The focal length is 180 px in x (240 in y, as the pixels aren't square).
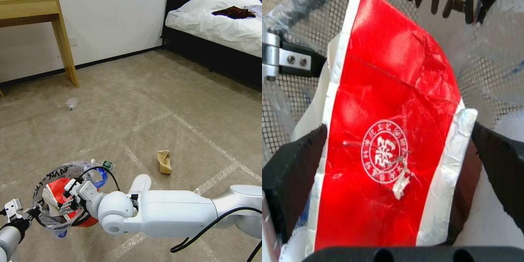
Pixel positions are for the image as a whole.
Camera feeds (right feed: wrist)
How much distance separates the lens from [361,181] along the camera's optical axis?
130 mm

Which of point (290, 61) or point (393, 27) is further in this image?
point (290, 61)

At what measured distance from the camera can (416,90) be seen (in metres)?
0.128

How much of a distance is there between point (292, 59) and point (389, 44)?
0.103m

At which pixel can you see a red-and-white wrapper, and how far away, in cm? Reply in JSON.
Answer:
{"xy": [385, 109], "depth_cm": 13.2}

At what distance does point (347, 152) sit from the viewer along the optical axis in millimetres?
130

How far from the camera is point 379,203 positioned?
0.429 ft

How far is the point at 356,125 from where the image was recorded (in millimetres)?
130

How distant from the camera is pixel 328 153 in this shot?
0.127 metres

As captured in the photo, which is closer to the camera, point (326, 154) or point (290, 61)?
point (326, 154)

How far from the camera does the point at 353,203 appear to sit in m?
0.129

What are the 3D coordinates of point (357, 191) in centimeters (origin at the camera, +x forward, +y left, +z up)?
(12.9, 2.6, -3.3)

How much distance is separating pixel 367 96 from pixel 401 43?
3.8 centimetres

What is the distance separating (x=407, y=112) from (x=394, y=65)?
1.06 inches

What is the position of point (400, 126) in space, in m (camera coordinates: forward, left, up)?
(0.132, -0.005, 0.002)

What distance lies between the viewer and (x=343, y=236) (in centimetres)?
12.8

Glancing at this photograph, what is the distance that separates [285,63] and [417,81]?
0.123m
